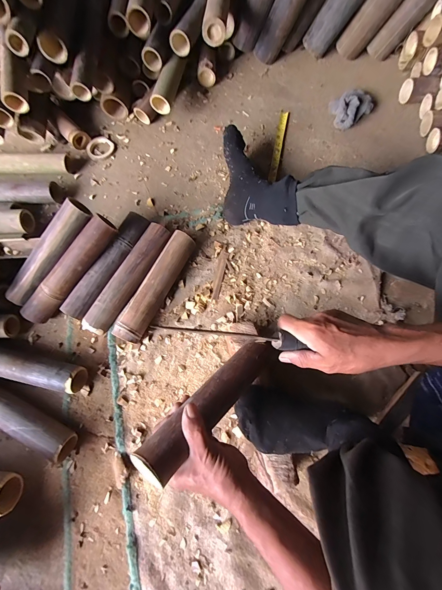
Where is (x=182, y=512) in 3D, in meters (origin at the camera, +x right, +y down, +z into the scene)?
(-0.072, 0.401, 0.507)

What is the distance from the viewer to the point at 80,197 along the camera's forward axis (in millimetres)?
742

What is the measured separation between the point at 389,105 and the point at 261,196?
51.7 cm

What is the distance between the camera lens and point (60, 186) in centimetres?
75.2

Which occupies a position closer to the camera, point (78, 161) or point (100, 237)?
point (100, 237)

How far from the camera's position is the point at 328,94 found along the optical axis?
787 mm

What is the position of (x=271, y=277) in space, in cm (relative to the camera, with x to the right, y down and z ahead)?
(11.8, -4.0, 64.0)

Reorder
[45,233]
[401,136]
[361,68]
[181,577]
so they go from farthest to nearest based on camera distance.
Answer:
1. [361,68]
2. [401,136]
3. [45,233]
4. [181,577]

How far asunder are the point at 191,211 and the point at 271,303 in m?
0.310

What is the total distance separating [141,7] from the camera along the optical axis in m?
0.627

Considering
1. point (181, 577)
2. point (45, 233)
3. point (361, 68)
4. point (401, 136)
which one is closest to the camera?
point (181, 577)

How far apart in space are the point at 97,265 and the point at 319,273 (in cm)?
50.1

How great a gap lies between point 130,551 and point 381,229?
2.368ft

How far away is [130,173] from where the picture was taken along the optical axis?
754 millimetres

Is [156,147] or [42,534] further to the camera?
[156,147]

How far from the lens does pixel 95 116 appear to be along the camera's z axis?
2.663 feet

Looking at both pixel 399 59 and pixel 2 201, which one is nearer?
pixel 2 201

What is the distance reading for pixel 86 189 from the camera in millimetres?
747

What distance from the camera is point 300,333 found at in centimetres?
37.5

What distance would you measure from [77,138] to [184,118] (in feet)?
0.996

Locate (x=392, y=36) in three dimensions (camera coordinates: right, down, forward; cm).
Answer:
(46.0, -69.4, 73.7)

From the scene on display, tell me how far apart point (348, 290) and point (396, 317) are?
10.8cm

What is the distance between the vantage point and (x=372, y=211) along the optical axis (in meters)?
0.453
